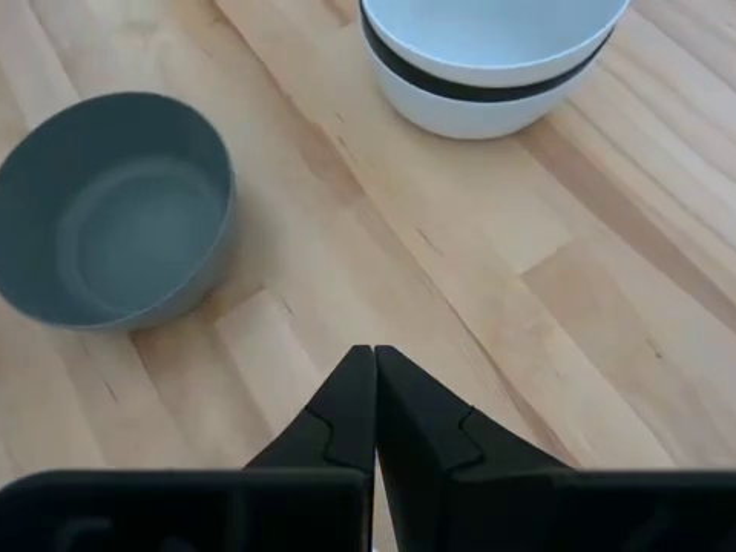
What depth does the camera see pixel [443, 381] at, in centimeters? About 30.0 centimeters
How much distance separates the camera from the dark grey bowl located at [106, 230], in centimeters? About 34.3 centimeters
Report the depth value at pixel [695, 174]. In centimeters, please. About 34.4 centimeters
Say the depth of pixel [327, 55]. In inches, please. About 15.5 inches
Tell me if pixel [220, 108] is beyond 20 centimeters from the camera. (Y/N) Y
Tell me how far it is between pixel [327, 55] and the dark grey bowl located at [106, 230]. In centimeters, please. About 21.6 centimeters
